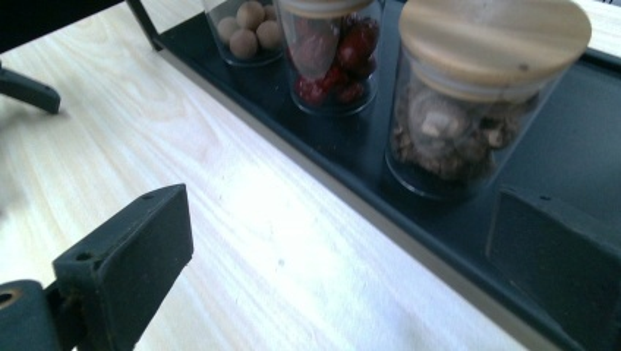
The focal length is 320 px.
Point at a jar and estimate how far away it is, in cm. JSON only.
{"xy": [330, 28], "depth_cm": 16.5}
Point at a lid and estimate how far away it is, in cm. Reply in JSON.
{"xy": [489, 47], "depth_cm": 11.1}
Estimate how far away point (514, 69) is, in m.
0.105
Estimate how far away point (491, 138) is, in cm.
13.3
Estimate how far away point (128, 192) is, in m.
0.205
